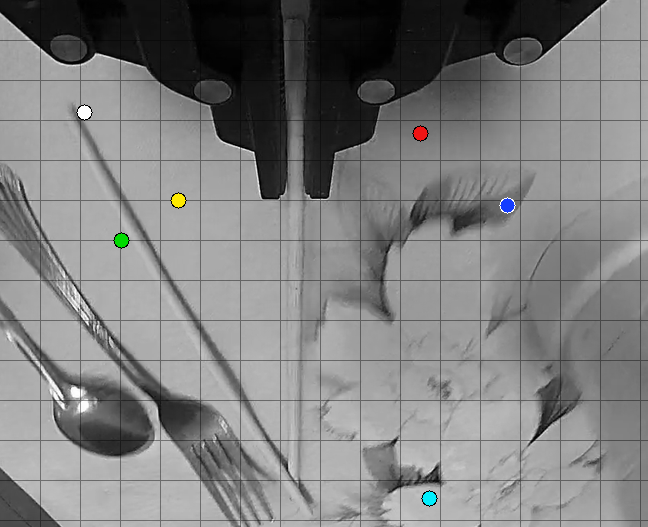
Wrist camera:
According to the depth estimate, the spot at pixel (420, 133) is 116 millimeters from the camera.
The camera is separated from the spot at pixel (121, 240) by 141 millimeters.
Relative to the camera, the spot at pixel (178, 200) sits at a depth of 133 millimeters.
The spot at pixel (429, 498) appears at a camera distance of 182 millimeters.
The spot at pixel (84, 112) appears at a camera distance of 121 millimeters.
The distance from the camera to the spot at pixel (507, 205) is 121 millimeters.
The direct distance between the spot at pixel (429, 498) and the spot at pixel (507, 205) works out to 132 millimeters.
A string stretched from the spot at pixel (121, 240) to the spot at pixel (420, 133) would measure 97 millimeters.
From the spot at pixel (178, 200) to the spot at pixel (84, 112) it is 40 millimeters.
